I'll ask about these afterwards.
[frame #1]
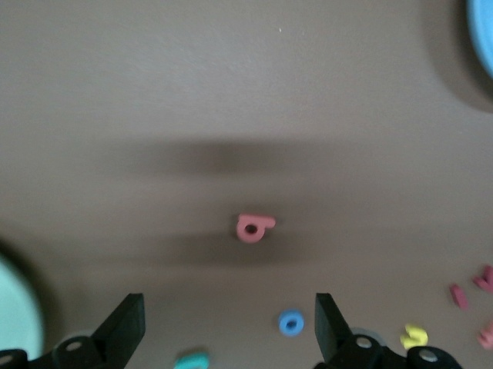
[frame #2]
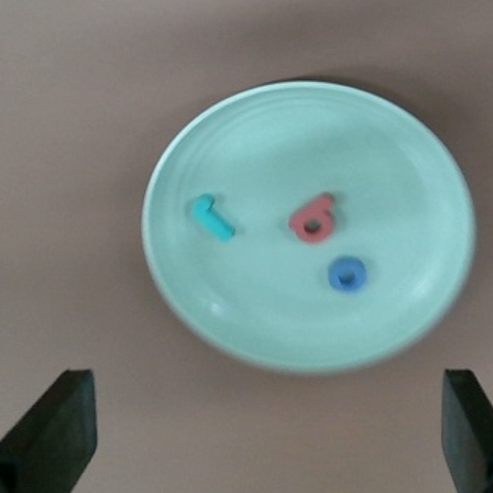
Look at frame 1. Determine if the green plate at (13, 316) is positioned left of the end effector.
yes
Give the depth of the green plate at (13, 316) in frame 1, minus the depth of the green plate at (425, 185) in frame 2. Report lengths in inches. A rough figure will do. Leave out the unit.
-4
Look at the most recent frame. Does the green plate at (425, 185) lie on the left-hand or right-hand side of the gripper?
right
